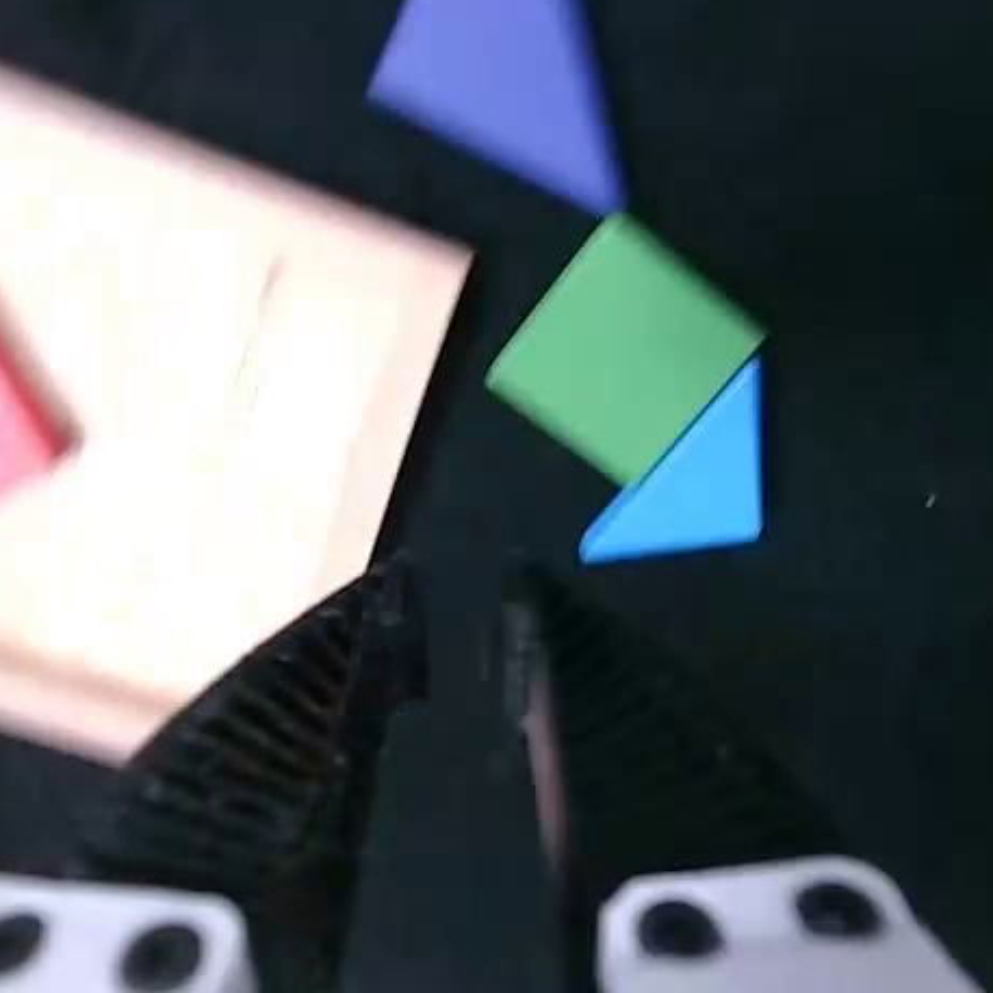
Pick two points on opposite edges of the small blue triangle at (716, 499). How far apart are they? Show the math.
Real size ≈ 2.6 cm
Endpoints: (666, 452), (757, 539)
Size in the image = √((757 - 666)² + (539 - 452)²) = 126 px
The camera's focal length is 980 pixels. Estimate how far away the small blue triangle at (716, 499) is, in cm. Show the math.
Distance = focal length · real size / size in the image = 980 · 2.6 / 126 = 20.2 cm
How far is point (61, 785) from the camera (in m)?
0.227
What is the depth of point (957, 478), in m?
0.196
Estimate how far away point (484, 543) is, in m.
0.204
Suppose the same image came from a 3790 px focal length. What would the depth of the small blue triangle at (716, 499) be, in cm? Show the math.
Distance = focal length · real size / size in the image = 3790 · 2.6 / 126 = 78.2 cm
